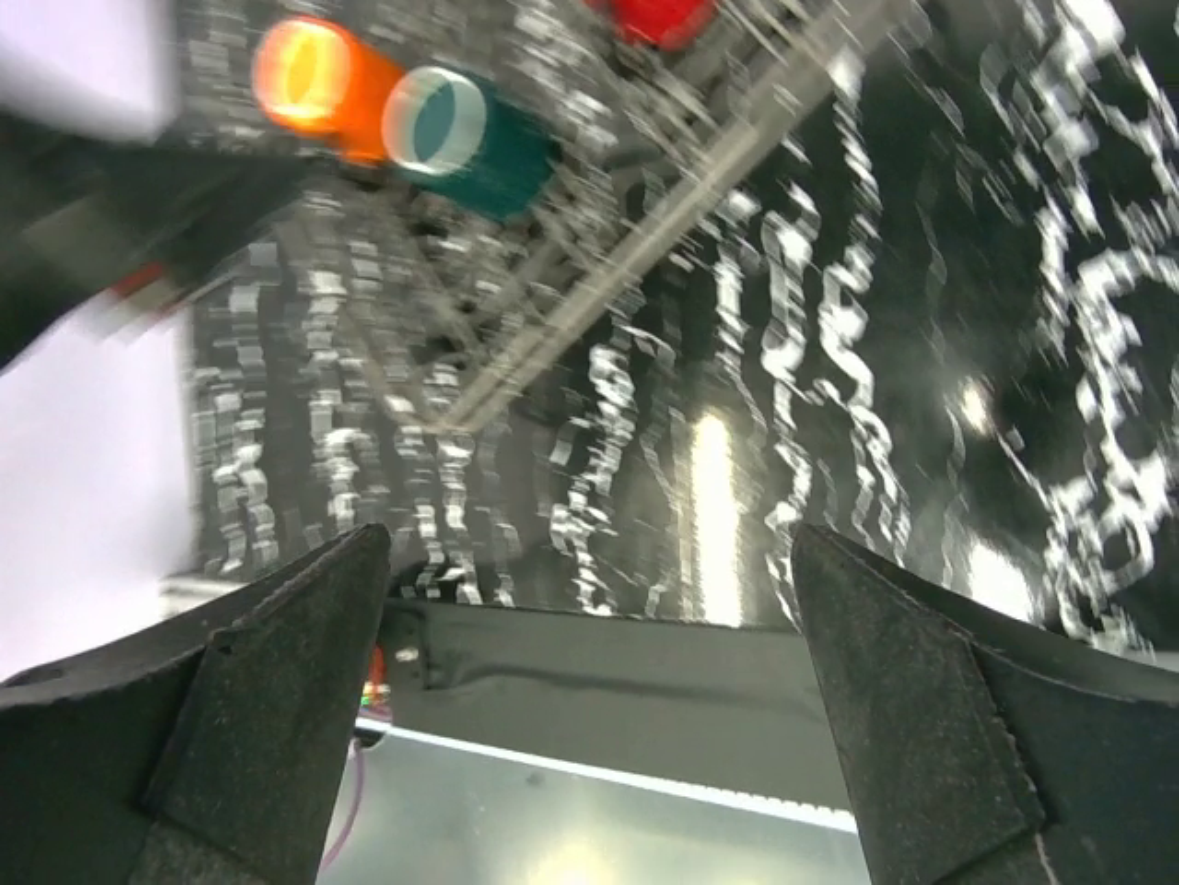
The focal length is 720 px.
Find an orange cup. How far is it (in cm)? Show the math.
Pixel: (325, 83)
Edges: (305, 133), (355, 37)
Apparent size = sqrt((355 - 305)^2 + (133 - 37)^2) = 108 px
Actual size: about 8.1 cm
Depth = focal length * actual size / apparent size = 720 * 8.1 / 108 = 54.0 cm
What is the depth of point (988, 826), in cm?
7.7
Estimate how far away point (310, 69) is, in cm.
54.4
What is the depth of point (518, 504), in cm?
58.9
